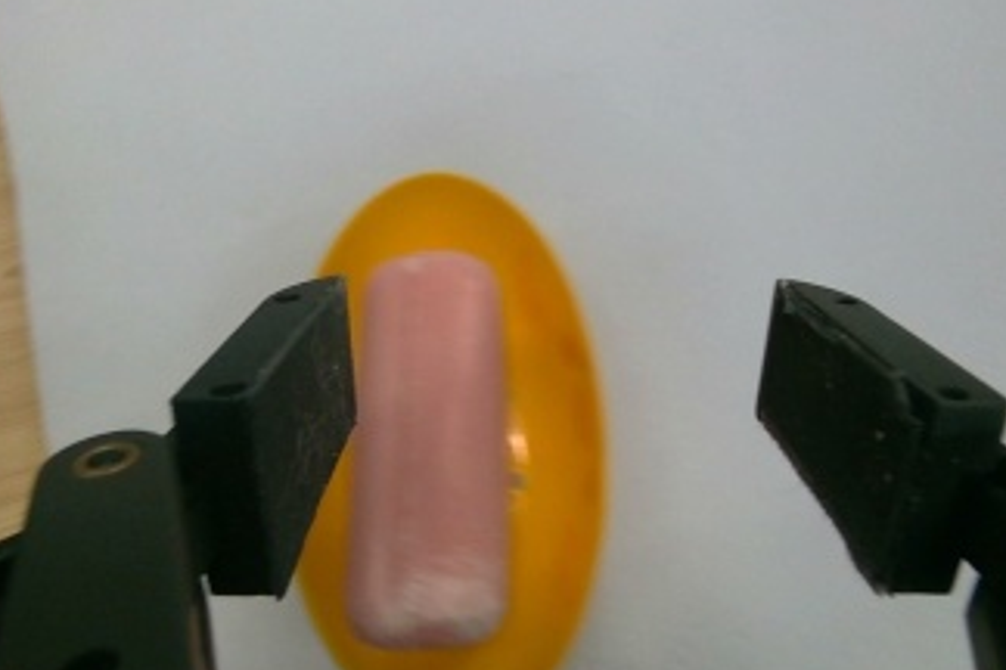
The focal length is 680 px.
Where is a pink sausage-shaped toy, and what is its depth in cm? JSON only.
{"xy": [426, 581], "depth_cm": 12.2}
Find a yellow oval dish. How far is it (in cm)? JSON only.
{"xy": [436, 212], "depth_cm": 17.4}
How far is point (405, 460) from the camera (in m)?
0.130
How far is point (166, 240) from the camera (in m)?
0.222
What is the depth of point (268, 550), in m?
0.078
